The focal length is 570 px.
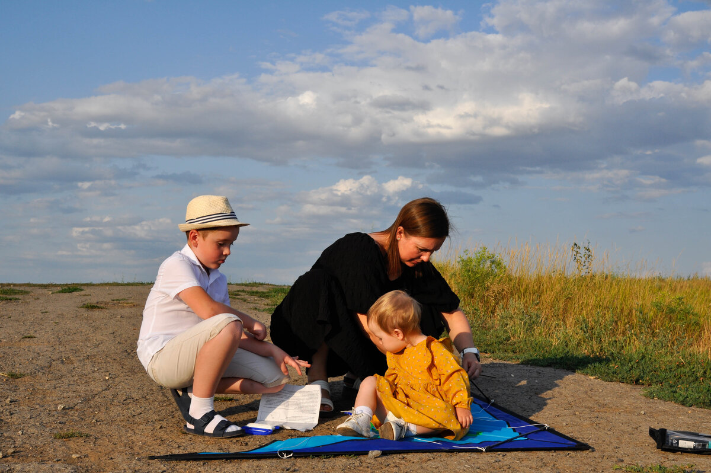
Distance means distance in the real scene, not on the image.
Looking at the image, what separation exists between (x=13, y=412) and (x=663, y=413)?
5147mm

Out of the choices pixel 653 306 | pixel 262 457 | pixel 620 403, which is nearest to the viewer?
pixel 262 457

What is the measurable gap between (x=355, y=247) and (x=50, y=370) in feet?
11.2

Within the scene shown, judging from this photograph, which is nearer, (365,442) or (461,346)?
(365,442)

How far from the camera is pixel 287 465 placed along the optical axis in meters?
3.11

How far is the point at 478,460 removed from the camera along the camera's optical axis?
11.0 feet

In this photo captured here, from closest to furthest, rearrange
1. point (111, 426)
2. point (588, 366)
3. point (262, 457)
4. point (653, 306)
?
point (262, 457), point (111, 426), point (588, 366), point (653, 306)

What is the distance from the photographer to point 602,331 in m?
7.79

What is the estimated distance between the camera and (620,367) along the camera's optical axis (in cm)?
629

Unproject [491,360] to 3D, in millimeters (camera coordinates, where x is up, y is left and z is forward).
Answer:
(-1497, -1648, 6914)

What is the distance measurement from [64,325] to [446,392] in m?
6.52

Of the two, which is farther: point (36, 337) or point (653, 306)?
point (653, 306)

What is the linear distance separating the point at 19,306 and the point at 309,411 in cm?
826

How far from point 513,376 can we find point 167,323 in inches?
147

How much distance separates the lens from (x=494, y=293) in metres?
9.83

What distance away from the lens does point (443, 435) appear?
3670 mm

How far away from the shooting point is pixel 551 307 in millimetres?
9578

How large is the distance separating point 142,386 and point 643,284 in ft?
30.1

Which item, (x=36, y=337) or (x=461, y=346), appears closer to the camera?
(x=461, y=346)

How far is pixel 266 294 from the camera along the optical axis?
13250mm

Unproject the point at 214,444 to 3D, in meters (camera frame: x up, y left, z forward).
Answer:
(-1.27, 0.87, 3.49)

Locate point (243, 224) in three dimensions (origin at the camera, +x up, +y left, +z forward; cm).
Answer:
(8, 75, 379)

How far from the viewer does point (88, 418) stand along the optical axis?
13.4 ft
